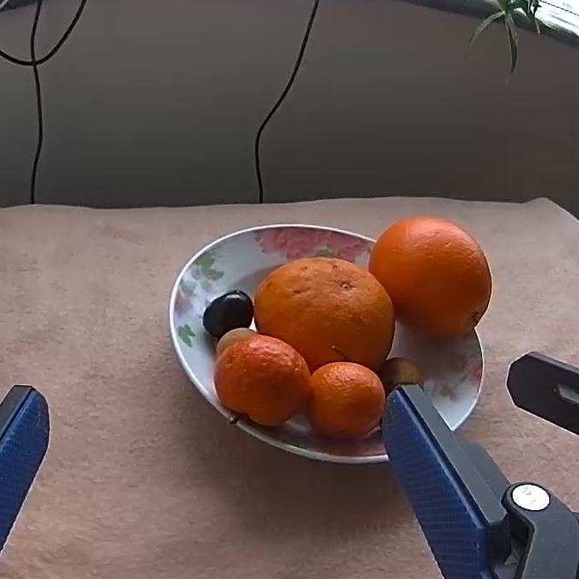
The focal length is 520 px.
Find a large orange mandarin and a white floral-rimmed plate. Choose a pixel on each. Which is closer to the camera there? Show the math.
Large orange mandarin: at (322, 306), depth ~ 24.2 cm
White floral-rimmed plate: at (237, 260), depth ~ 32.0 cm
Compare the depths: 24.2 < 32.0
Closer: large orange mandarin
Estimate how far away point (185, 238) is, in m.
0.37
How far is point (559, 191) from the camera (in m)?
0.72
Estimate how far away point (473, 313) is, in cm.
25.3
